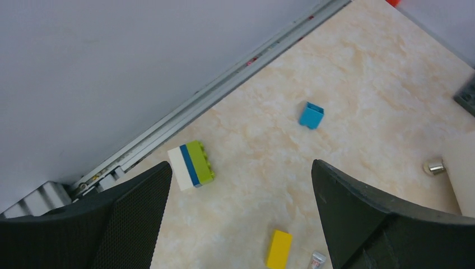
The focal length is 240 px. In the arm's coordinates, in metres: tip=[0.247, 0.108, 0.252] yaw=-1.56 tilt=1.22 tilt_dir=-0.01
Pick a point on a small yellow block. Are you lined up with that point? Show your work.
Small yellow block: pixel (281, 241)
Spot straight below the gripper: (230, 199)
Offset right in the image ≈ 0.070 m
Offset up in the image ≈ -0.058 m
Image right, in the arm's axes = (cos(yaw), sin(yaw)) = (cos(-1.56), sin(-1.56)) = (0.011, -1.000)
Image up, in the arm's axes = (-sin(yaw), cos(yaw)) = (1.000, 0.011)
Move = offset right · image right + offset up · image up = 0.070 · (0.011, -1.000) + (-0.058) · (1.000, 0.011) = (-0.057, -0.071) m
Target = tip + move = (0.247, 0.108) + (-0.057, -0.071) = (0.190, 0.037) m
Length of the move = √((-0.057)² + (-0.071)²) = 0.091 m
Lined up (within 0.02 m)? 0.091 ≥ 0.02, so no
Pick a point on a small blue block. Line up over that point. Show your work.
Small blue block: pixel (312, 113)
Spot straight below the gripper: (230, 199)
Offset right in the image ≈ 0.127 m
Offset up in the image ≈ 0.133 m
Image right, in the arm's axes = (cos(yaw), sin(yaw)) = (cos(-1.56), sin(-1.56)) = (0.011, -1.000)
Image up, in the arm's axes = (-sin(yaw), cos(yaw)) = (1.000, 0.011)
Move = offset right · image right + offset up · image up = 0.127 · (0.011, -1.000) + 0.133 · (1.000, 0.011) = (0.134, -0.126) m
Target = tip + move = (0.247, 0.108) + (0.134, -0.126) = (0.381, -0.018) m
Length of the move = √(0.134² + (-0.126)²) = 0.184 m
Lined up before the move (within 0.02 m)? 0.184 ≥ 0.02, so no
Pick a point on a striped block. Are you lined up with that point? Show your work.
Striped block: pixel (190, 163)
Spot straight below the gripper: (230, 199)
Offset right in the image ≈ -0.060 m
Offset up in the image ≈ 0.048 m
Image right, in the arm's axes = (cos(yaw), sin(yaw)) = (cos(-1.56), sin(-1.56)) = (0.011, -1.000)
Image up, in the arm's axes = (-sin(yaw), cos(yaw)) = (1.000, 0.011)
Move = offset right · image right + offset up · image up = -0.060 · (0.011, -1.000) + 0.048 · (1.000, 0.011) = (0.047, 0.061) m
Target = tip + move = (0.247, 0.108) + (0.047, 0.061) = (0.294, 0.169) m
Length of the move = √(0.047² + 0.061²) = 0.077 m
Lined up (within 0.02 m)? 0.077 ≥ 0.02, so no
